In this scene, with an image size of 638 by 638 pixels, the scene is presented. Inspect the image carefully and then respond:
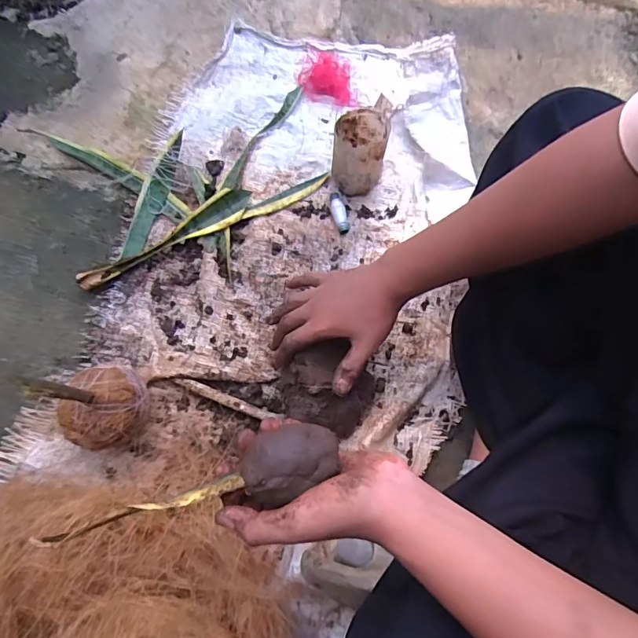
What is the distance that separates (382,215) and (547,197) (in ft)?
1.05

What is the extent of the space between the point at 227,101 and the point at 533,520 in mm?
654

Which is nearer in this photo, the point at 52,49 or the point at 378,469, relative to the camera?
the point at 378,469

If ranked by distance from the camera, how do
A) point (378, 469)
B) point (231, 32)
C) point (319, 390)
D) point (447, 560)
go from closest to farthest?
1. point (447, 560)
2. point (378, 469)
3. point (319, 390)
4. point (231, 32)

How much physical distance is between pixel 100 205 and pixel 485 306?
0.53 metres

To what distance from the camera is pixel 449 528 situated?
0.29 m

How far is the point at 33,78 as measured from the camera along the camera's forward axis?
722mm

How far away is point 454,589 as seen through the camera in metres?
0.28

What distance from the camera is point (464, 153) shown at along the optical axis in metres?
0.67

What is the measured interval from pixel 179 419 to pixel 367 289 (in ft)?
0.90

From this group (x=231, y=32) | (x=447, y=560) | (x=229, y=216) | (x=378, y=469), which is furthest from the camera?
(x=231, y=32)

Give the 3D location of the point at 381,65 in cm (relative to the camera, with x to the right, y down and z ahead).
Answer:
(9.6, -39.1, 72.1)

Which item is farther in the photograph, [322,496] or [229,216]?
[229,216]

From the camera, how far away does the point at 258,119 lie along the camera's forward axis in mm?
689

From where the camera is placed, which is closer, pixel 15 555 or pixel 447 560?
pixel 447 560

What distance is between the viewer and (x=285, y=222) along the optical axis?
2.120 ft

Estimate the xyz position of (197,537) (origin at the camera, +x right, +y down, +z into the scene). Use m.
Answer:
(-0.113, 0.204, 0.435)

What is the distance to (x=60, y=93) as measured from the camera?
0.72 metres

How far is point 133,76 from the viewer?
28.09 inches

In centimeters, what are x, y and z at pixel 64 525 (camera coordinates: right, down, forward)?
(-20.6, 16.7, 37.9)

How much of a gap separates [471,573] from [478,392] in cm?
27.7

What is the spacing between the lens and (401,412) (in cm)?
53.5

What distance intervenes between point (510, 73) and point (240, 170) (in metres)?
0.46
